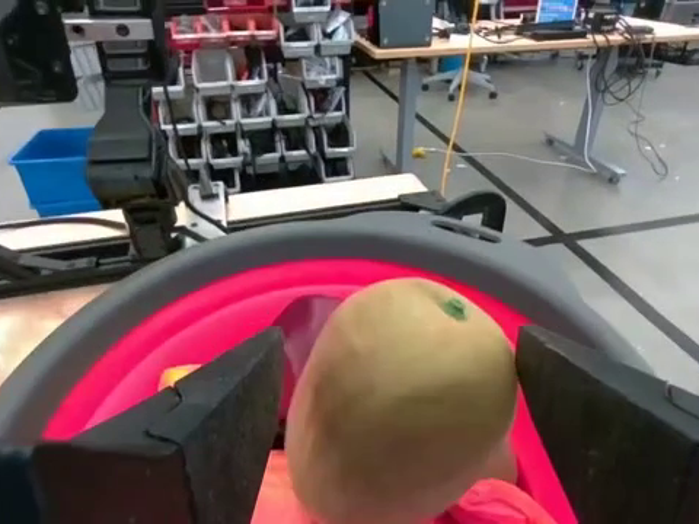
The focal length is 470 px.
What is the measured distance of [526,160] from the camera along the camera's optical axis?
3.009 metres

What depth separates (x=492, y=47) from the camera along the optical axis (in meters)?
2.105

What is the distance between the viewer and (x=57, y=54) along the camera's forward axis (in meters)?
0.214

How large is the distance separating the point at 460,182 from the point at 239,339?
2714mm

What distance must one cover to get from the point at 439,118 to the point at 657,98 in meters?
2.013

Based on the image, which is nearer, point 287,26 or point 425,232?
point 425,232

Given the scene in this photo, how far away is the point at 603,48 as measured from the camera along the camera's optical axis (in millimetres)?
2527

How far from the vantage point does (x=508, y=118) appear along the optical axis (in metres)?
3.695

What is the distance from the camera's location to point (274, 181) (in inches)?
93.45

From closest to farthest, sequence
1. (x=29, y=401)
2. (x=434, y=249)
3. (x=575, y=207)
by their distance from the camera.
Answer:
(x=29, y=401)
(x=434, y=249)
(x=575, y=207)

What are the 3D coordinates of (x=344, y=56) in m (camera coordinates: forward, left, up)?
(2.160, 0.023, 0.941)

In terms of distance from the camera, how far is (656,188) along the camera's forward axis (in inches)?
104.92

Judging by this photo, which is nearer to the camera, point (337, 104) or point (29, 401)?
point (29, 401)

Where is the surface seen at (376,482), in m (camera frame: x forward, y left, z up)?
(0.107, -0.006, -0.050)

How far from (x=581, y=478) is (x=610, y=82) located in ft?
10.363

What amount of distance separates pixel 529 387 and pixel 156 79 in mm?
253

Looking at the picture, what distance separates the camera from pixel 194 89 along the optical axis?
6.664 feet

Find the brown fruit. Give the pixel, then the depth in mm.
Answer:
[404, 382], 98 mm
